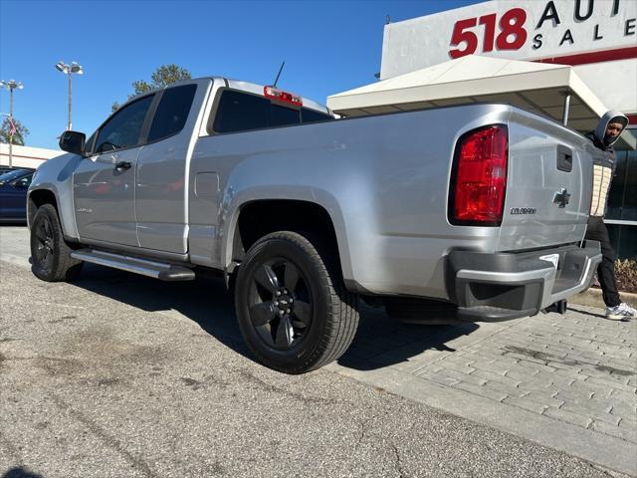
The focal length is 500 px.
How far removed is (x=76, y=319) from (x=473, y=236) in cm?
361

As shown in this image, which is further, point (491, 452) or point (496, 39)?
point (496, 39)

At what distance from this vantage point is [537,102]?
8266 mm

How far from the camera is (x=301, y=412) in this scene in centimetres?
276

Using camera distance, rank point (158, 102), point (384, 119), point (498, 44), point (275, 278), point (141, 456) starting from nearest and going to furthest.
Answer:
point (141, 456) < point (384, 119) < point (275, 278) < point (158, 102) < point (498, 44)

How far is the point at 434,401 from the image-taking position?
9.80ft

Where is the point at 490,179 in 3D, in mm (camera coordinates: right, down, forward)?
(821, -283, 2375)

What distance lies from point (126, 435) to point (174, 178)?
2054 mm

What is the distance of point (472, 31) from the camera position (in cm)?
1096

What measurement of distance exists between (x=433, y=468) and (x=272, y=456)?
0.74 m

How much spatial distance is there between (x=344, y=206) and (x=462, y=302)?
32.6 inches

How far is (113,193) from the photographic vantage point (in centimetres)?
462

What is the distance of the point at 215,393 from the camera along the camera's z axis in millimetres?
2955

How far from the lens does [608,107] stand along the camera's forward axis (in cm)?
920

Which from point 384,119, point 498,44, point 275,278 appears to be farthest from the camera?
point 498,44

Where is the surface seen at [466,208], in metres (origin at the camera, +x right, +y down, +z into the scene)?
(0.72, -0.15, 2.41)

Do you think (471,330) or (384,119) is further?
(471,330)

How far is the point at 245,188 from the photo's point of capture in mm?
3316

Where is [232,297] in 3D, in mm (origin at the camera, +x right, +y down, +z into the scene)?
(-974, 659, 5617)

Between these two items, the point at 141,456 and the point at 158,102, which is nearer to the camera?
the point at 141,456

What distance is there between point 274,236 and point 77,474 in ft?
5.71

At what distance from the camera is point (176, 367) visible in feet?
11.0

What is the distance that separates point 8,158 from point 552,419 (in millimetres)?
58237
